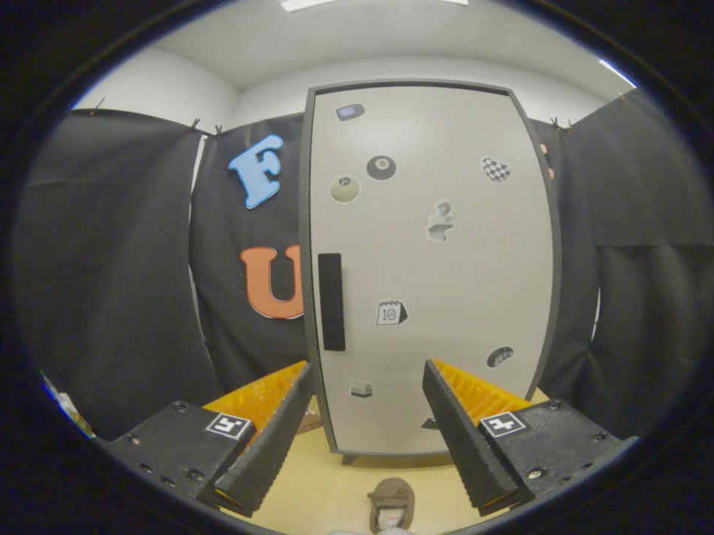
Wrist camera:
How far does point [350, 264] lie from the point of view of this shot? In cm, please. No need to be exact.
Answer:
approx. 32 cm
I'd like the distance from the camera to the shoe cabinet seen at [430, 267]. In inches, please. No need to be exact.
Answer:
approx. 12 in
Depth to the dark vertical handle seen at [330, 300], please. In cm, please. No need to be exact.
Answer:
approx. 32 cm
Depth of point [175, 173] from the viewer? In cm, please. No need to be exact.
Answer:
approx. 82 cm
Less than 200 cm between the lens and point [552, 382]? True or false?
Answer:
true
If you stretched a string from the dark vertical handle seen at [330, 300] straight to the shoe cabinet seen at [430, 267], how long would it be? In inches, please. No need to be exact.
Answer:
approx. 6 in
